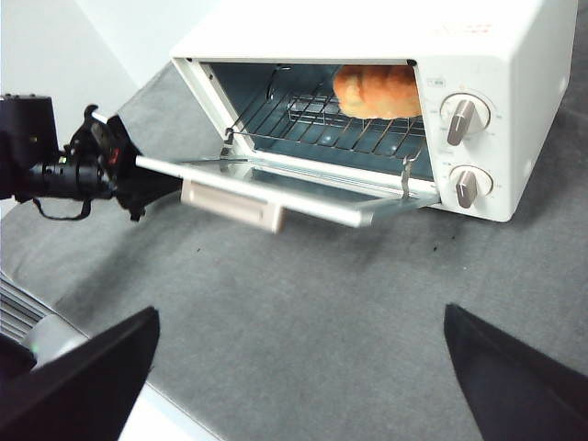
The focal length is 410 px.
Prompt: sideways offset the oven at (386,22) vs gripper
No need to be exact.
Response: 7 centimetres right

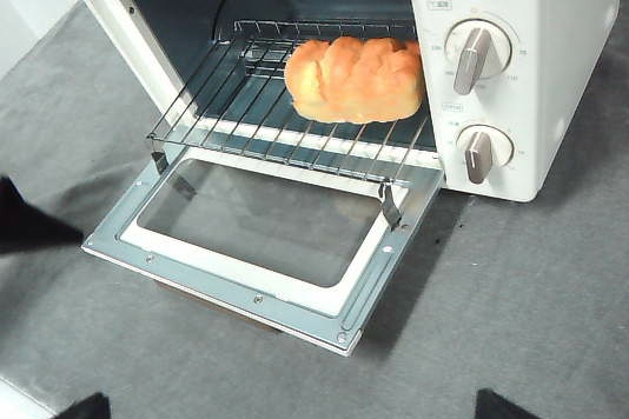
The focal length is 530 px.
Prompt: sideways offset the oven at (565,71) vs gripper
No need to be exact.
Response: 17 centimetres right

